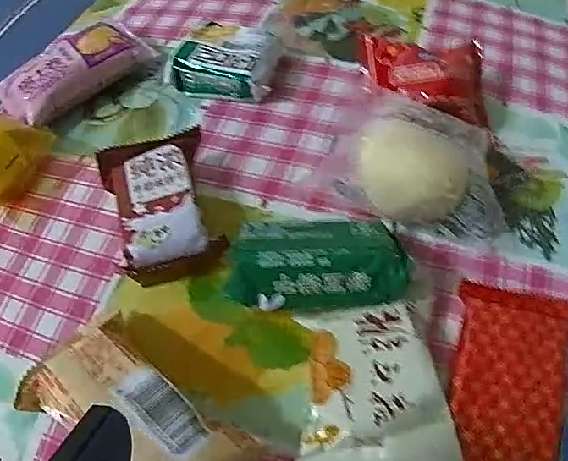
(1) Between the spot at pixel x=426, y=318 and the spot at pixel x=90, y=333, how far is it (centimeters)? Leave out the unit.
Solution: 14.8
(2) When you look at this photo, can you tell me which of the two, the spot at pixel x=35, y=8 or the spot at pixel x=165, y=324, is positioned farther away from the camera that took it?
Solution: spot at pixel x=35, y=8
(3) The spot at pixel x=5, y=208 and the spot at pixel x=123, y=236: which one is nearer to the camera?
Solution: spot at pixel x=123, y=236
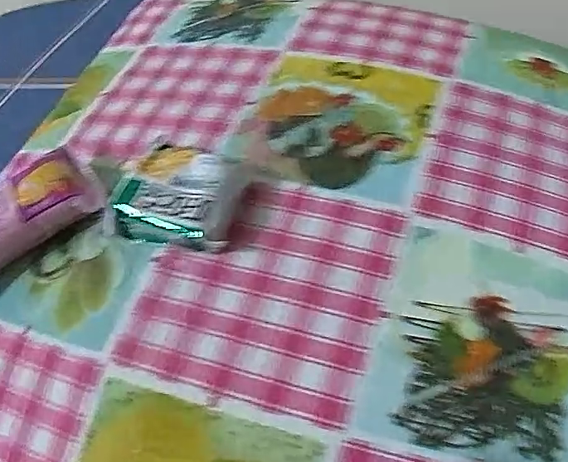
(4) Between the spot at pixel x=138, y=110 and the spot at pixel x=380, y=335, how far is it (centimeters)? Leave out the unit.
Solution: 23.9
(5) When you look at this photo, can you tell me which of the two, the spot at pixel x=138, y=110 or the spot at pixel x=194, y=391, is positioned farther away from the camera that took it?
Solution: spot at pixel x=138, y=110
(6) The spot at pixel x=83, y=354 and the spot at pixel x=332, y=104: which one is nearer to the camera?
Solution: spot at pixel x=83, y=354
